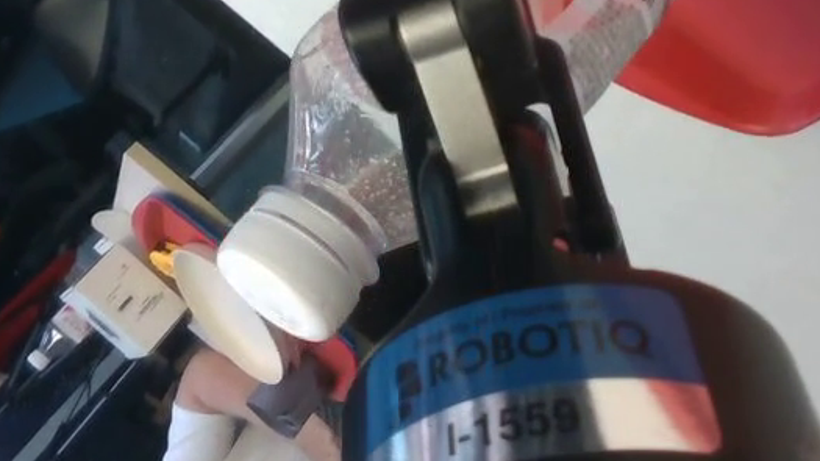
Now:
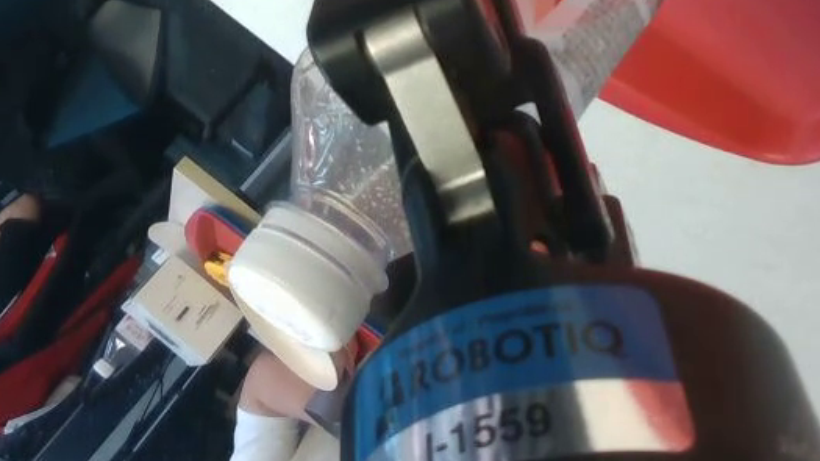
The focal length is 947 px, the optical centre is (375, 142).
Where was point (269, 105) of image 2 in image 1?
[222, 98]
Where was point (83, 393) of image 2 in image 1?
[8, 391]
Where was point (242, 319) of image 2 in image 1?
[186, 312]
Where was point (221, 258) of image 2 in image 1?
[167, 248]
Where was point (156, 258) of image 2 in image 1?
[99, 248]
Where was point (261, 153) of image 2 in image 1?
[210, 146]
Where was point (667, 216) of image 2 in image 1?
[640, 193]
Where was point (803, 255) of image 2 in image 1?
[772, 231]
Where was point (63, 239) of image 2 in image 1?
out of view
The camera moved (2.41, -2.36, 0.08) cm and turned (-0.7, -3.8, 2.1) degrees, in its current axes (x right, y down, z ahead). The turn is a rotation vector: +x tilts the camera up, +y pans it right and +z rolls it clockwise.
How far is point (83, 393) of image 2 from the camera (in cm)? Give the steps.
In image 1: (8, 391)
Lens distortion: small
Corrected for the turn = (8, 391) rotated by (0.7, 3.8, -2.1) degrees = (88, 385)
Parallax in y = 385 - 393 = -8 px, too small to triangulate
Depth ≈ 433.6 cm
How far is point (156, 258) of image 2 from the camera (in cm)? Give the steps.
In image 1: (99, 248)
Lens distortion: small
Corrected for the turn = (99, 248) rotated by (0.7, 3.8, -2.1) degrees = (170, 243)
Parallax in y = 243 - 258 = -15 px
Pixels from centre = 243 - 142 = 101 px
Depth = (focal length × move down - pixels from centre × move ahead) / parallax = (947 × (-2.36) - 101 × 0.08) / (-15) = (-2234.92 - 8.08) / (-15) = -2243 / (-15) = 149.5 cm
